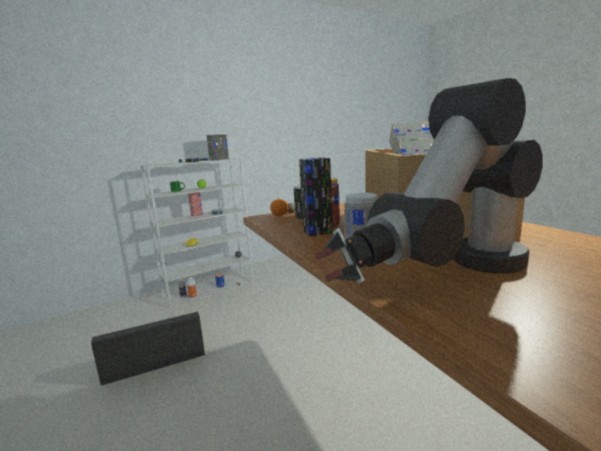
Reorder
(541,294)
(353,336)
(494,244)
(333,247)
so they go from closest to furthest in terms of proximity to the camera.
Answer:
1. (333,247)
2. (541,294)
3. (494,244)
4. (353,336)

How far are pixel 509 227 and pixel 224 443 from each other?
1389 millimetres

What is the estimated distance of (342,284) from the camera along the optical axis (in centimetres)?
65.2

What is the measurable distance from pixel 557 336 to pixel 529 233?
521mm

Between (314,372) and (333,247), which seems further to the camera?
(314,372)

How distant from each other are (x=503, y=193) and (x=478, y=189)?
4.7cm

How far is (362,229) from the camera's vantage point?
523 mm

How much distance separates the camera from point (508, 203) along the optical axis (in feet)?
2.128

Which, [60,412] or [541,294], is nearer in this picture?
[541,294]

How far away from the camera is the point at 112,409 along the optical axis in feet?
5.432

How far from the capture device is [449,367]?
428 millimetres

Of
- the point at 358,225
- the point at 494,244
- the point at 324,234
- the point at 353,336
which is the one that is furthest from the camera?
the point at 353,336

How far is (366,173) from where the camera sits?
1.165 m

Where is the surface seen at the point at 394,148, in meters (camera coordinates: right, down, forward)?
(0.266, -0.215, 0.966)

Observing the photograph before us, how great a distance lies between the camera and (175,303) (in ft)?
8.910

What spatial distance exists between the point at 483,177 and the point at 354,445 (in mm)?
1236

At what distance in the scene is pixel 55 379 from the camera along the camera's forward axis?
1898 mm

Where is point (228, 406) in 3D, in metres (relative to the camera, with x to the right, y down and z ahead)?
(-0.342, 0.859, 1.632)

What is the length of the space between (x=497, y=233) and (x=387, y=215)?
27.9 centimetres

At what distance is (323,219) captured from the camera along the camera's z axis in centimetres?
97.4

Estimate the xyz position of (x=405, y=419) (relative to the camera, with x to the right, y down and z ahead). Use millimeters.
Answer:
(458, 848, 1500)

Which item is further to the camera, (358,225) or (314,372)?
(314,372)

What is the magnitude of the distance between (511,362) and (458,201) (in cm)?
47.4
